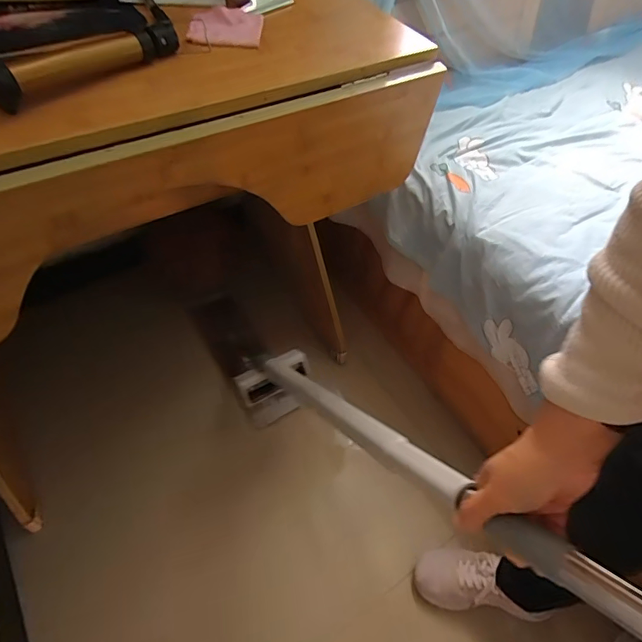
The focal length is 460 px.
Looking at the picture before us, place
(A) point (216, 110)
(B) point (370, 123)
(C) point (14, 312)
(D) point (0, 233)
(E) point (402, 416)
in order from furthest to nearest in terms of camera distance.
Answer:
(E) point (402, 416) > (B) point (370, 123) > (C) point (14, 312) > (A) point (216, 110) > (D) point (0, 233)

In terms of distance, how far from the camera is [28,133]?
15.84 inches

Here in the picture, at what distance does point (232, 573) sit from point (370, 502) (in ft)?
1.277

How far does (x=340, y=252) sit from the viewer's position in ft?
3.467

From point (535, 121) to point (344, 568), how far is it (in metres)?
1.172

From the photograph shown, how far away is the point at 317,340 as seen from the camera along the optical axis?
1249mm

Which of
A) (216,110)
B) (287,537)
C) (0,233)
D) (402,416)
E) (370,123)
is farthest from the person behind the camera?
(287,537)

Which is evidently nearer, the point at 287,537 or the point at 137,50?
the point at 137,50

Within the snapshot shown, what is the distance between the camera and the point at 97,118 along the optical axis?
1.405 feet

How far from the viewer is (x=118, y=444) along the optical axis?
1140 millimetres

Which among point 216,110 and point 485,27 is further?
point 485,27

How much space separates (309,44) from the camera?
1.842 feet

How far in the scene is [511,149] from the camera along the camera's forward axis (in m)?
0.924

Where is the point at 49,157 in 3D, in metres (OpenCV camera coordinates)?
(-0.236, -0.143, 0.414)

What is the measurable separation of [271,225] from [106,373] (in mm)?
535

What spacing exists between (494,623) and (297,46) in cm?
124.9

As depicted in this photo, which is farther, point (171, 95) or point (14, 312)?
point (14, 312)

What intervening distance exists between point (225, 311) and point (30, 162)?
85.7 cm

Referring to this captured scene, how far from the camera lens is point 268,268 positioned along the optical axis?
125.9 centimetres

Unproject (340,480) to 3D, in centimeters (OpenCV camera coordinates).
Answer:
(5.8, 44.0, 130.5)

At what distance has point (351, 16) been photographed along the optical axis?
2.040 feet

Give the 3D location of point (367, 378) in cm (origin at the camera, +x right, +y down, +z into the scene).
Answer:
(11.3, 13.6, 111.3)

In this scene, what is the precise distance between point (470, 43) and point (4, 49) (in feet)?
3.230
